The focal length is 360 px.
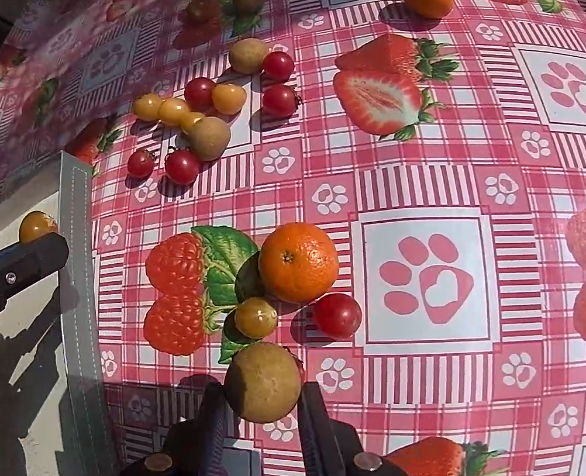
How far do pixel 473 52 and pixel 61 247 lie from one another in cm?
27.2

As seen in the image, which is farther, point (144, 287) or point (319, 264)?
point (144, 287)

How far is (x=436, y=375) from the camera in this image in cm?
15.7

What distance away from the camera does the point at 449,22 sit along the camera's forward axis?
0.684 ft

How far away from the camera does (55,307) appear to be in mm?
241

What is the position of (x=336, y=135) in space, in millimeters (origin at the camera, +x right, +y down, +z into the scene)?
(26, -62, 209)

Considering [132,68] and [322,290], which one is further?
[132,68]

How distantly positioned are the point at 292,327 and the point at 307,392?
7.9 cm

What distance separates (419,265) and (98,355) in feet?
0.710

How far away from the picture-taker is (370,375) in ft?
0.550

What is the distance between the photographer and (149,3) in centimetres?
31.9

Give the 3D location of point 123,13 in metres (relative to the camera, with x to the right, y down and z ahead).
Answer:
(-0.186, -0.277, 0.333)

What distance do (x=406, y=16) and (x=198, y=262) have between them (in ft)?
0.748

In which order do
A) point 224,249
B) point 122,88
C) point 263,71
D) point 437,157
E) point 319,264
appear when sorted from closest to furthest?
point 319,264, point 437,157, point 224,249, point 263,71, point 122,88

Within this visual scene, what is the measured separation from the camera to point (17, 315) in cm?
25.7

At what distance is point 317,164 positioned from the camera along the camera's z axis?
0.207m

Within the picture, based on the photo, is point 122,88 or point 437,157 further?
point 122,88

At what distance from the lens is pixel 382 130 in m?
0.199

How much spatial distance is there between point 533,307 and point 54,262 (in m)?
0.240

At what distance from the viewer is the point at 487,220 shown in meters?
0.172

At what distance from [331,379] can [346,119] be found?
0.149 metres

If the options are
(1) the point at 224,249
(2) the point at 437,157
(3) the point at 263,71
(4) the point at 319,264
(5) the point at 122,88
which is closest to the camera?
(4) the point at 319,264

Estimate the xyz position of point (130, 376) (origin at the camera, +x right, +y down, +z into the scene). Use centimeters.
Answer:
(-10.7, 8.9, 20.8)
